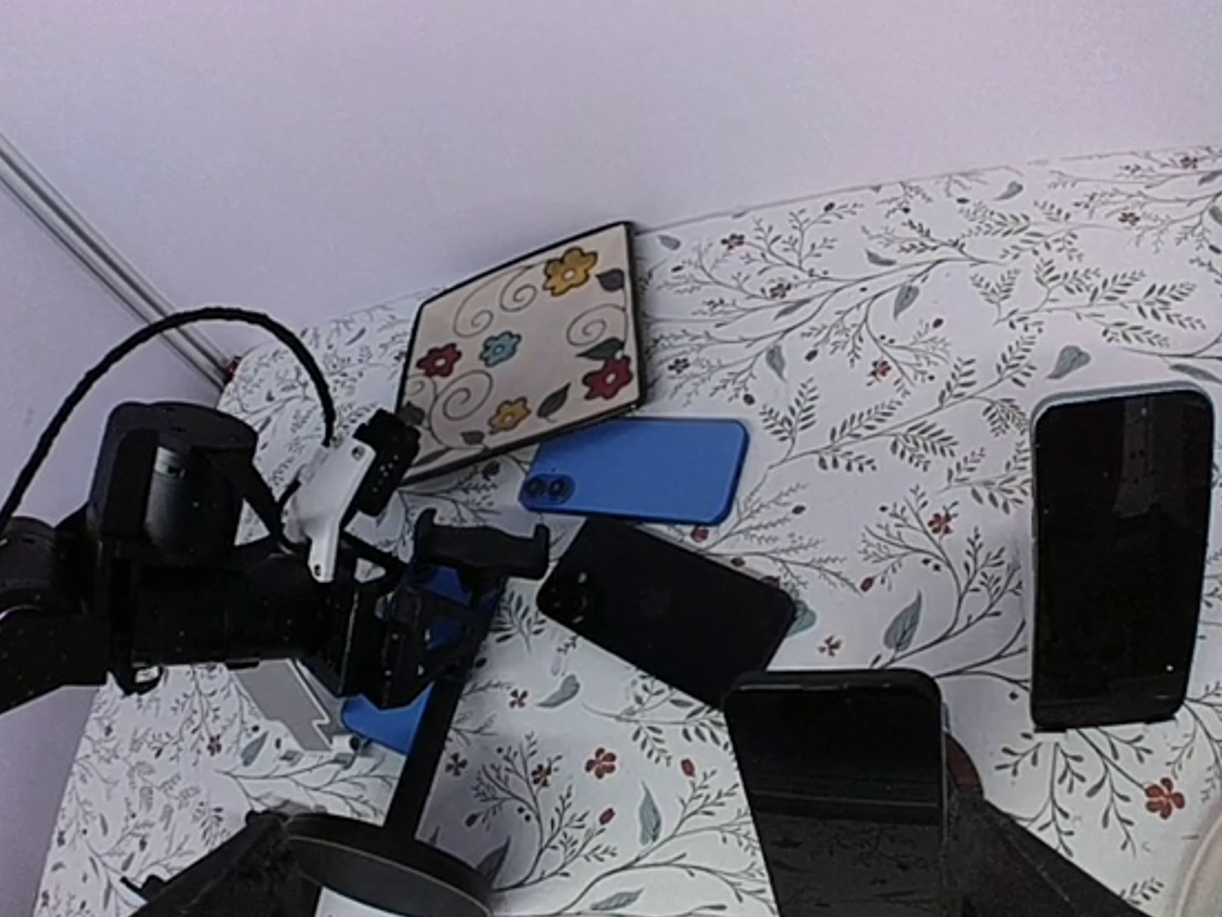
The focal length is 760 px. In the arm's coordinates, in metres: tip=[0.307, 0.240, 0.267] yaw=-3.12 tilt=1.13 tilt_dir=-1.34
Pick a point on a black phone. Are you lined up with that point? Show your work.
Black phone: pixel (837, 751)
Where the gripper would land, going straight down: (853, 915)
Gap right in the picture ≈ 0.012 m, after correcting for the viewing angle (in raw pixels, the point is left of the landing spot)
Gap up in the picture ≈ 0.050 m
Picture right, in the arm's axes = (cos(yaw), sin(yaw)) = (cos(-3.12), sin(-3.12)) = (-1.000, -0.022)
Picture up, in the arm's axes = (-sin(yaw), cos(yaw)) = (0.022, -1.000)
Move = gap right × picture right + gap up × picture up = 0.012 × (-1.000, -0.022) + 0.050 × (0.022, -1.000) = (-0.011, -0.050) m
New position = tip + move = (0.307, 0.240) + (-0.011, -0.050) = (0.296, 0.190) m
Length of the move = √((-0.011)² + (-0.050)²) = 0.051 m
Lined up (within 0.02 m)? 0.051 ≥ 0.02, so no
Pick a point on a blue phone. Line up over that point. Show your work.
Blue phone: pixel (625, 468)
Where the gripper would land, going straight down: (853, 915)
Gap right in the picture ≈ -0.102 m
Gap up in the picture ≈ 0.274 m
Picture right, in the arm's axes = (cos(yaw), sin(yaw)) = (cos(-3.12), sin(-3.12)) = (-1.000, -0.022)
Picture up, in the arm's axes = (-sin(yaw), cos(yaw)) = (0.022, -1.000)
Move = gap right × picture right + gap up × picture up = -0.102 × (-1.000, -0.022) + 0.274 × (0.022, -1.000) = (0.108, -0.272) m
New position = tip + move = (0.307, 0.240) + (0.108, -0.272) = (0.415, -0.032) m
Length of the move = √(0.108² + (-0.272)²) = 0.293 m
Lined up before moving (within 0.02 m)? 0.293 ≥ 0.02, so no
